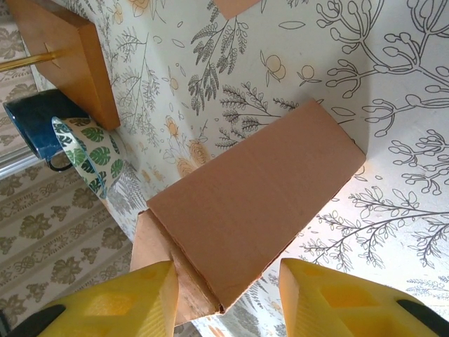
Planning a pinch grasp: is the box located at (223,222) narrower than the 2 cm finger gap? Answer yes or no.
No
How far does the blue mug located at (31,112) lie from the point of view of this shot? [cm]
36.2
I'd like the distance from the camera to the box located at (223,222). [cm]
9.2
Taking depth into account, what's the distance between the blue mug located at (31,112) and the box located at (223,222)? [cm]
38.5
